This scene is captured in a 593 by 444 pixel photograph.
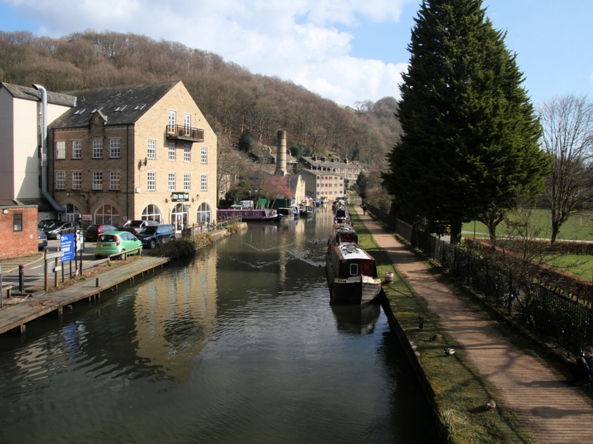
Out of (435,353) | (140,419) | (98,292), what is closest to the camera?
(140,419)

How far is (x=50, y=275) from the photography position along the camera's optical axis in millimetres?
19738

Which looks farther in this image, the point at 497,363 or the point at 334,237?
the point at 334,237

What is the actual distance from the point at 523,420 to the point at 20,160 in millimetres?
38197

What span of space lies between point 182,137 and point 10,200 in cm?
1395

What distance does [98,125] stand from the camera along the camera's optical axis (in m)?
35.0

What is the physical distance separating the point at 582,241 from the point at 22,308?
3177cm

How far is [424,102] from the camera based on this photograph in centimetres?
2618

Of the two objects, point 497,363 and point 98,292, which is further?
point 98,292

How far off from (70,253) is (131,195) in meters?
15.5

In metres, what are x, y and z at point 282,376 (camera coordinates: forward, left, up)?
(11.82, 0.37, -3.93)

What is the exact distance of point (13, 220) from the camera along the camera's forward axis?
23.6 m

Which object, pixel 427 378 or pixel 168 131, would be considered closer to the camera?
pixel 427 378

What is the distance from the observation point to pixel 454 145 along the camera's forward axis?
24.3 metres

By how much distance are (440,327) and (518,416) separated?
18.4 feet

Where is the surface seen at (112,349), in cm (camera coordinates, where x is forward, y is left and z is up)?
(1349, 537, -372)

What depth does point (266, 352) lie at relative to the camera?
532 inches

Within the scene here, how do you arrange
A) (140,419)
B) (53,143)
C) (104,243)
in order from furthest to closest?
(53,143), (104,243), (140,419)

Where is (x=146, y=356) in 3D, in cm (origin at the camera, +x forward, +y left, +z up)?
(1296, 419, -377)

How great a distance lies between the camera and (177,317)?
16.8 m

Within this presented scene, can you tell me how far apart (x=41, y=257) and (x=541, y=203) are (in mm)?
35892

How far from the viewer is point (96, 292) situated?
18.3 metres

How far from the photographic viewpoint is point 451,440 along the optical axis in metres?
7.64
